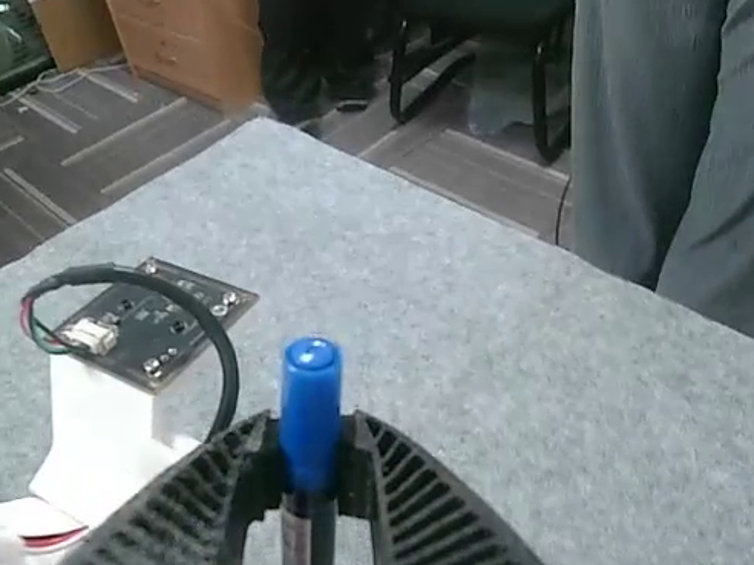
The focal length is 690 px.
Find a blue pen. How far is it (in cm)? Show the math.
Location: (313, 359)
Edges: (282, 512), (336, 512)
Size in pixels = 336 - 282 = 54 px
Real size: about 1.0 cm
Depth = focal length * real size / size in pixels = 690 * 1.0 / 54 = 12.8 cm
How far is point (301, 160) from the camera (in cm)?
66.1
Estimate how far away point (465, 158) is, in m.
1.753
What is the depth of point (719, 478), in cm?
40.7
